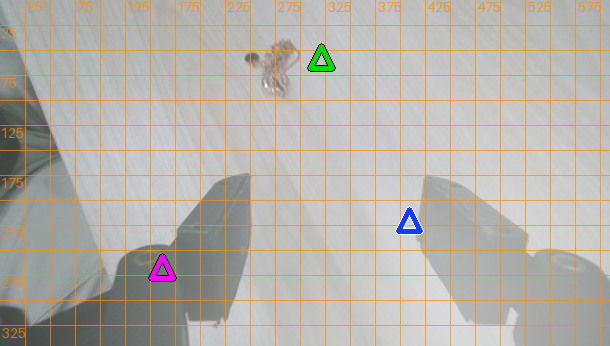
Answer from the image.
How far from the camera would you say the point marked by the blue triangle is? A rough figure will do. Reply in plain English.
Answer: The distance from the camera to the point marked by the blue triangle is 14 centimetres.
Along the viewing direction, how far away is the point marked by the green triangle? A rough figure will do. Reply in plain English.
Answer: The z-distance from the camera to the point marked by the green triangle is 15 centimetres.
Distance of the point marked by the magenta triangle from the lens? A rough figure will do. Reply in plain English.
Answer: The distance from the camera to the point marked by the magenta triangle is 6 centimetres.
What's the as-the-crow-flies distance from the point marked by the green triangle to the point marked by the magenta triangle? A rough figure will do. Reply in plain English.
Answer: The distance of the point marked by the green triangle from the point marked by the magenta triangle is about 12 centimetres.
